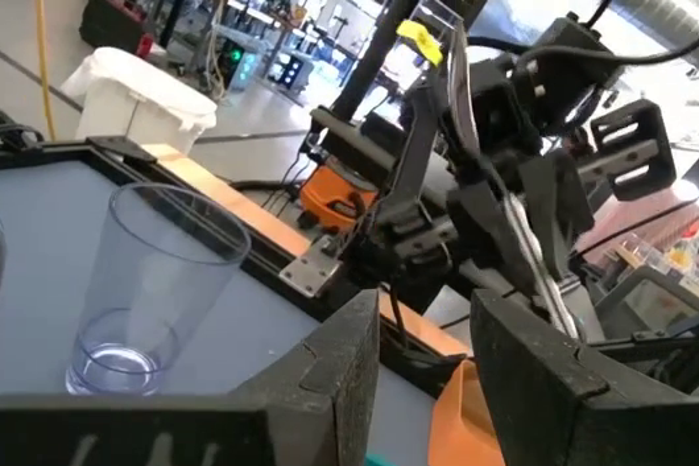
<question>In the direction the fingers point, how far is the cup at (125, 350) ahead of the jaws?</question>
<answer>13.4 cm</answer>
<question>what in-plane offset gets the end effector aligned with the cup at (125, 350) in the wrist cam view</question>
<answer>17.9 cm left / 10.3 cm down</answer>
